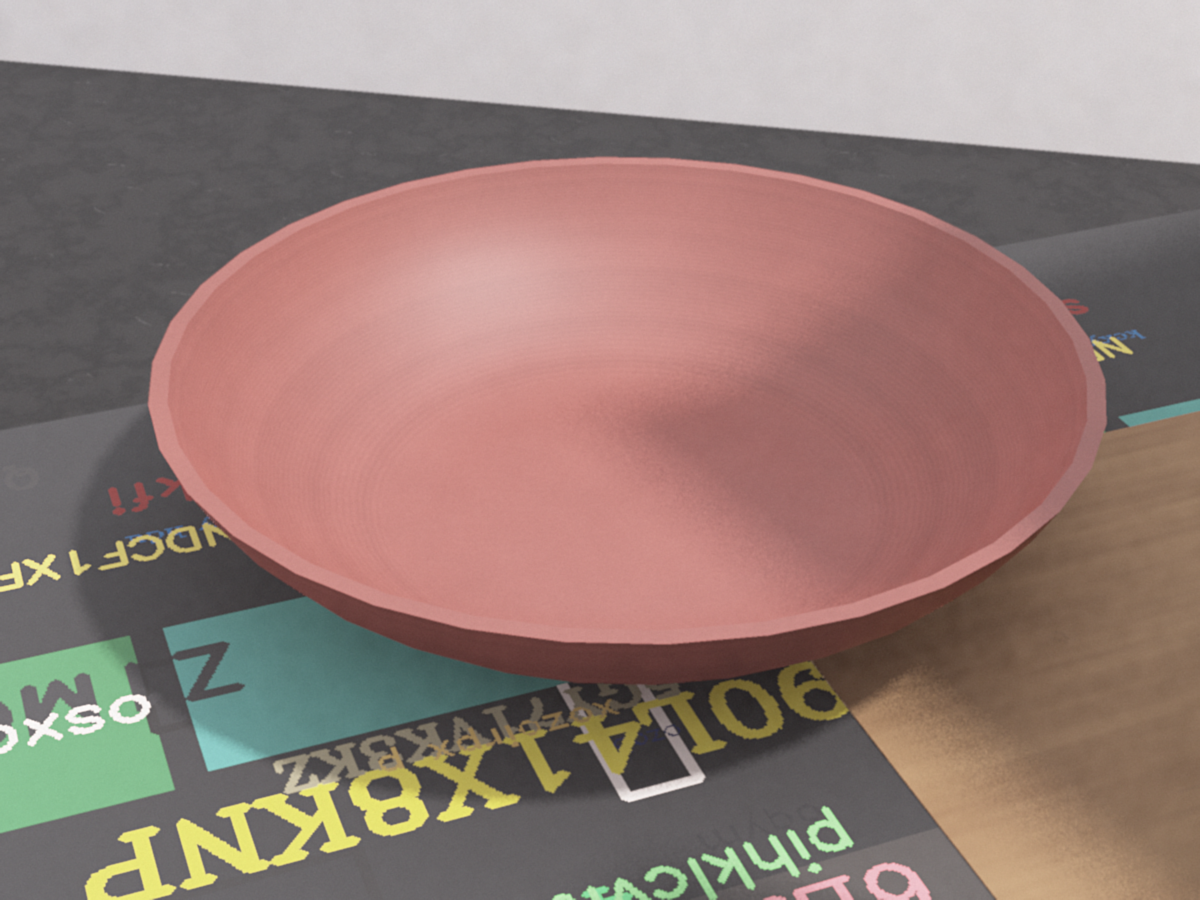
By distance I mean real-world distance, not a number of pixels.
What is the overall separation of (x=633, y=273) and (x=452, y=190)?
1.57 inches

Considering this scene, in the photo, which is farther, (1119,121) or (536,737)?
(1119,121)

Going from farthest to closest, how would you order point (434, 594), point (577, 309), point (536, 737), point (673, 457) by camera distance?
1. point (577, 309)
2. point (673, 457)
3. point (434, 594)
4. point (536, 737)

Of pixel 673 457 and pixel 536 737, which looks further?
pixel 673 457

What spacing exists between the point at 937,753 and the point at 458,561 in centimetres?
8.7

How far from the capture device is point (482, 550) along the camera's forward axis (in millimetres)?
325

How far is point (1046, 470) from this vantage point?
30.8 centimetres

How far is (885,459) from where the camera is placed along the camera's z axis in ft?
1.13

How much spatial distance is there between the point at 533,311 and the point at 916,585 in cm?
13.5

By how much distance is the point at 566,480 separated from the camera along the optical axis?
344 millimetres

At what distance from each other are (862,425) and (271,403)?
10.8 cm

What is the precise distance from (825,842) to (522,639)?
0.179 feet

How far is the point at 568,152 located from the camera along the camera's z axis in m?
2.57

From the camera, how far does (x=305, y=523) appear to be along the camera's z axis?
0.32m

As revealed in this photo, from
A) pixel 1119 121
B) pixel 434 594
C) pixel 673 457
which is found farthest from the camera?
pixel 1119 121

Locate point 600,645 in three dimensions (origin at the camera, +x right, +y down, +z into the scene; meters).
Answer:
(0.000, 0.026, 0.257)

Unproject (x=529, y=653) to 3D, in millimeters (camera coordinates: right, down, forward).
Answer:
(-10, 28, 262)

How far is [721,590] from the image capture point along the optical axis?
1.037 ft

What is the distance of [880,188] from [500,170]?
2152 mm

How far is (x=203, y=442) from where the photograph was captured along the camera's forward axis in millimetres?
314

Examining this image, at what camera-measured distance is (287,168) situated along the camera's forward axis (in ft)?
8.29

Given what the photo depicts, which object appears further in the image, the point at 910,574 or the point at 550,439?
the point at 550,439

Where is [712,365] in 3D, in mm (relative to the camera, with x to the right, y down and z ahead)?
(22, -17, 374)
